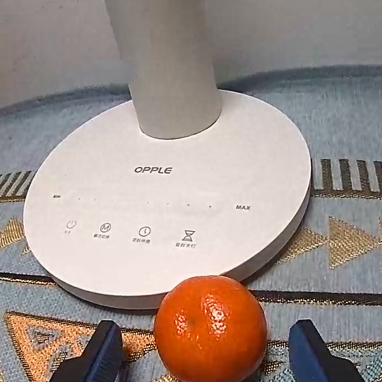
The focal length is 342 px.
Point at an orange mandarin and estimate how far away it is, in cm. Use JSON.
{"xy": [211, 332], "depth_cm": 9.8}
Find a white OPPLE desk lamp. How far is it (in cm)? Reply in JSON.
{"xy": [168, 191], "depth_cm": 16.0}
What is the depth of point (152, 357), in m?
0.128
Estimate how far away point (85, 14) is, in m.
0.206
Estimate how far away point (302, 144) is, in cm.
16.7
